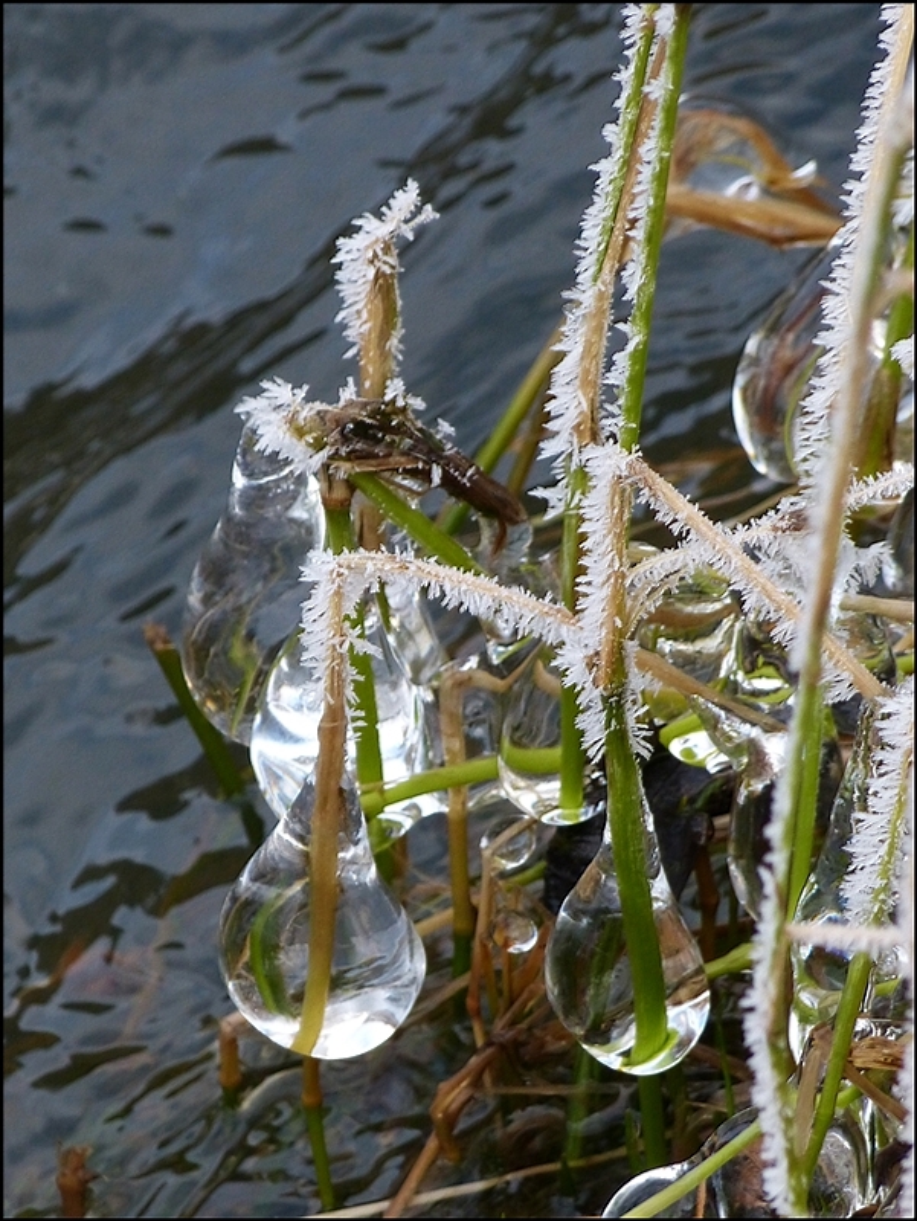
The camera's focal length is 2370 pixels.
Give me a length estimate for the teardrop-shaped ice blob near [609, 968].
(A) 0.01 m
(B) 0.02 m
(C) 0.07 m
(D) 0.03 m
D
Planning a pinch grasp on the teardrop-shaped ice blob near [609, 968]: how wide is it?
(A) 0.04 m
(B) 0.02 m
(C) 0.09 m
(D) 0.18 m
B
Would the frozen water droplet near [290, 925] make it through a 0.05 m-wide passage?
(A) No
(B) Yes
B
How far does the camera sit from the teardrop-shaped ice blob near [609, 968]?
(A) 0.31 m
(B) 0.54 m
A
